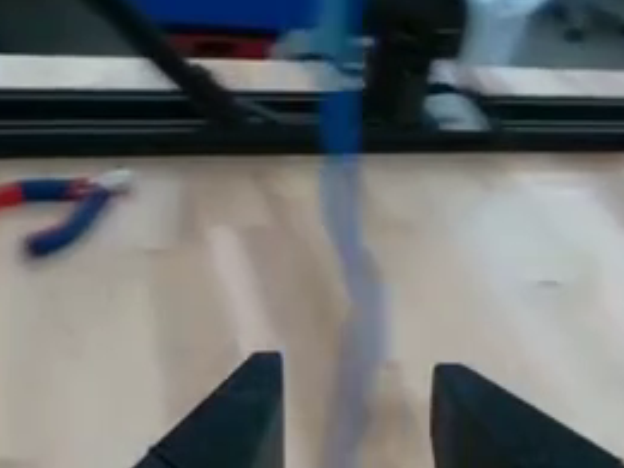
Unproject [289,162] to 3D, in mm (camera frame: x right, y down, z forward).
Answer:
(-18, -53, 584)

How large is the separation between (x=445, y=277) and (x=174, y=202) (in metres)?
0.185

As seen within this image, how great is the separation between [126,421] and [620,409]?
257 millimetres

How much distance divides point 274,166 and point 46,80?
21.1cm

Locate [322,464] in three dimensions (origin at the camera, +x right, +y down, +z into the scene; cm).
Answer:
(0.4, 10.6, 35.4)

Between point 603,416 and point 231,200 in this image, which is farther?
point 231,200

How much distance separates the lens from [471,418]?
8.7cm

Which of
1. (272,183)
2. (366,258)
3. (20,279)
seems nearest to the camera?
(20,279)

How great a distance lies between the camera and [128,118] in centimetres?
58.7

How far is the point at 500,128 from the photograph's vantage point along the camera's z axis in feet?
2.118

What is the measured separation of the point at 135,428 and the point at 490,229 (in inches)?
11.66

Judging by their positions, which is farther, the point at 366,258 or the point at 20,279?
the point at 366,258

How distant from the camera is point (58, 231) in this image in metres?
0.458

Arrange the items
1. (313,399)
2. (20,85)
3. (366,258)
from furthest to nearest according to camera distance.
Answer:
(20,85) > (366,258) > (313,399)

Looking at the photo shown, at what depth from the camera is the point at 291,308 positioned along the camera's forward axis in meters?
0.446

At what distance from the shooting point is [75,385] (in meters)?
0.373

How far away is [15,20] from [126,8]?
2.280 metres

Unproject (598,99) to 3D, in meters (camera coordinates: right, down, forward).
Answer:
(0.265, -0.124, 0.733)

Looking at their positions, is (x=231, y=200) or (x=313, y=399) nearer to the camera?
(x=313, y=399)

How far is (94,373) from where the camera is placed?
38.0cm

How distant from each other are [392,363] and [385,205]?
0.163 meters

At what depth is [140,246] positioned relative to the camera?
1.553 ft

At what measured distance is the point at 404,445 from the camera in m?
0.371
